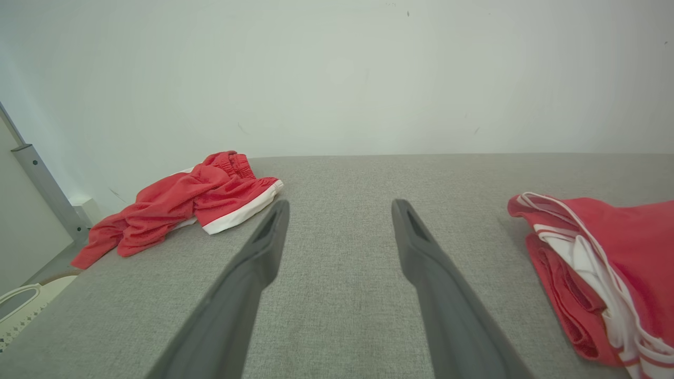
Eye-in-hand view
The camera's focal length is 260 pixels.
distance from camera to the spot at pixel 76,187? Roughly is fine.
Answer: 0.78 m
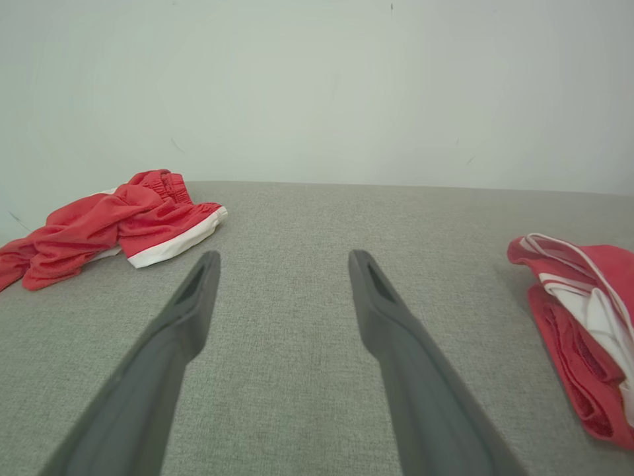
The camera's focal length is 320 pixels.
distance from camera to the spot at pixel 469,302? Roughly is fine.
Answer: 0.27 m
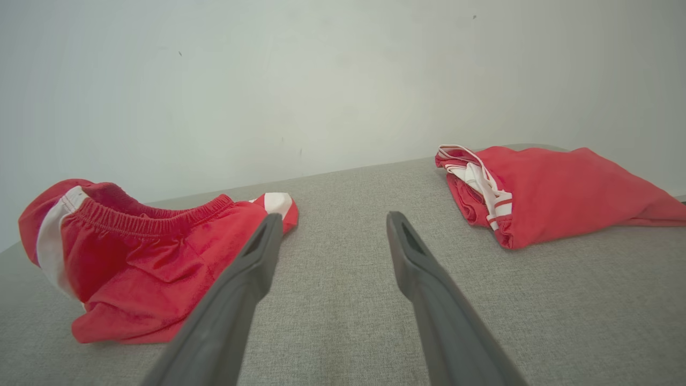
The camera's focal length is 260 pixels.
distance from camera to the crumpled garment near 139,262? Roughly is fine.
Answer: 0.24 m
